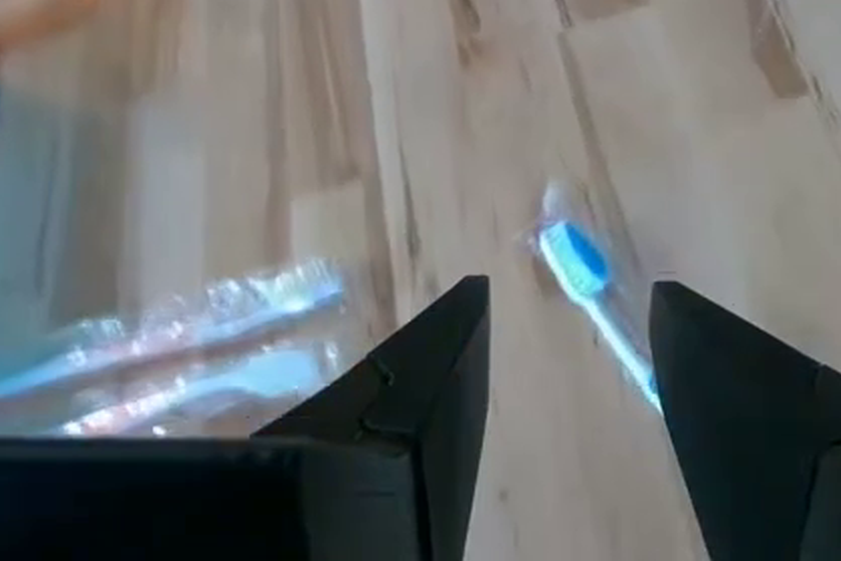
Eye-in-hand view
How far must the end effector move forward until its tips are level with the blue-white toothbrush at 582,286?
4.3 in
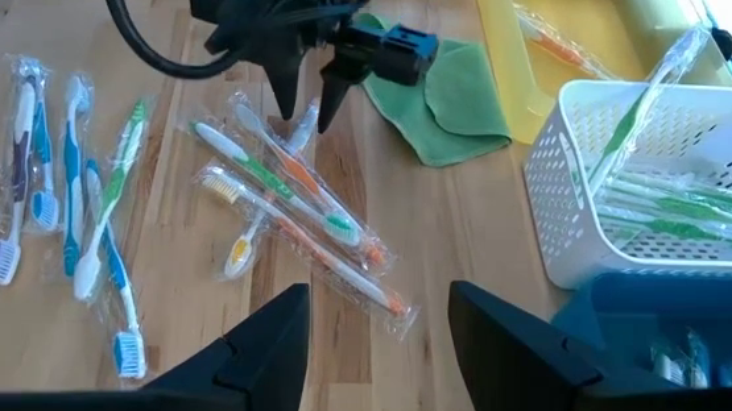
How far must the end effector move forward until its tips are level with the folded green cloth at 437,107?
12.3 in
